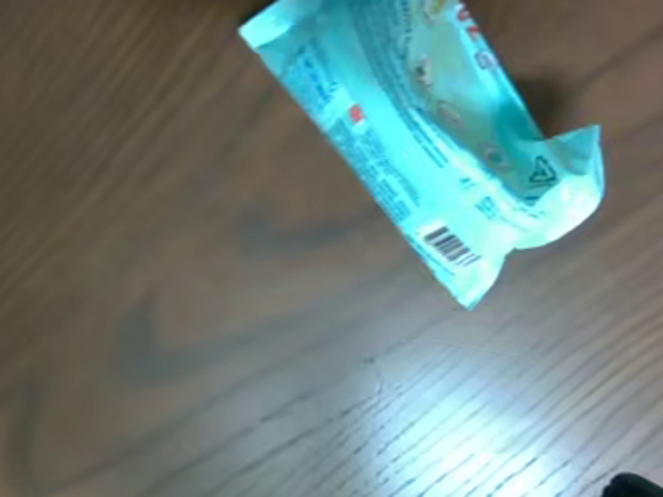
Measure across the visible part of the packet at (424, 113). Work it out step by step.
Real size ≈ 5.9 cm
Edge pixels: (355, 170), (494, 58)
Size in the image = √((494 - 355)² + (170 - 58)²) = 179 px
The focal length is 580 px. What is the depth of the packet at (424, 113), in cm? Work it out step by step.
Distance = focal length × real size / size in the image = 580 × 5.9 / 179 = 19.1 cm
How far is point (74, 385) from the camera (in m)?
0.267
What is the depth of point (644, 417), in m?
0.237
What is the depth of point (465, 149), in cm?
17.3
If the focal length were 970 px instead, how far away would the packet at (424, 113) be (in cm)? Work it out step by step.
Distance = focal length × real size / size in the image = 970 × 5.9 / 179 = 32.0 cm
